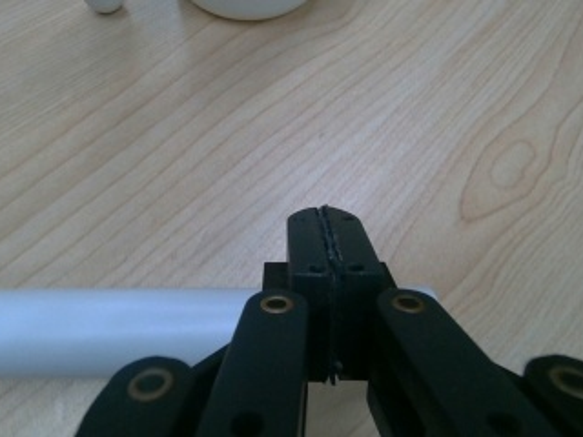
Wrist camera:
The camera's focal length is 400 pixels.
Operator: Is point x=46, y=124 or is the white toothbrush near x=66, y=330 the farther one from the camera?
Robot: point x=46, y=124
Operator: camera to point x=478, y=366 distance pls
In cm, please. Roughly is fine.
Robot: roughly 6 centimeters
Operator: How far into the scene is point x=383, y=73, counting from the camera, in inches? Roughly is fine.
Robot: roughly 6 inches
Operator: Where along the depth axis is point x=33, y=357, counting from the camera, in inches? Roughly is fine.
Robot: roughly 4 inches
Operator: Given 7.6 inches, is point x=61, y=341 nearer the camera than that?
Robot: yes
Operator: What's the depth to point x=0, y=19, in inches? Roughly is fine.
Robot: roughly 7 inches
